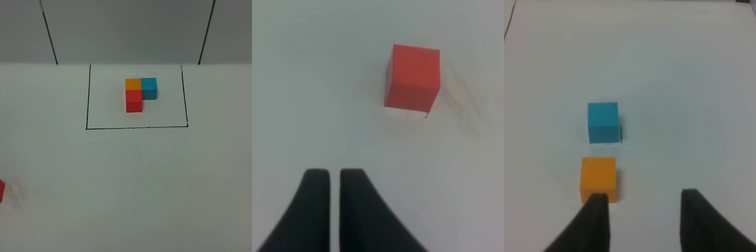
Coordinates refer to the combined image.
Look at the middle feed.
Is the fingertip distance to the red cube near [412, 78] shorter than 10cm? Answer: no
